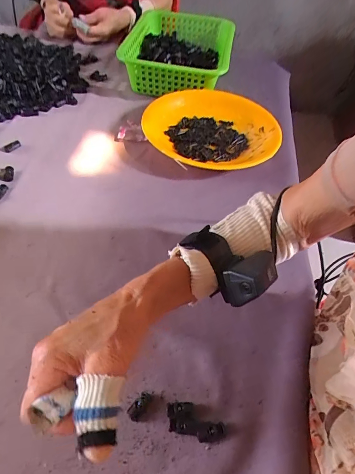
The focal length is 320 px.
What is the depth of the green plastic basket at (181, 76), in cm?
74.0
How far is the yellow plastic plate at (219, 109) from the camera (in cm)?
59.8
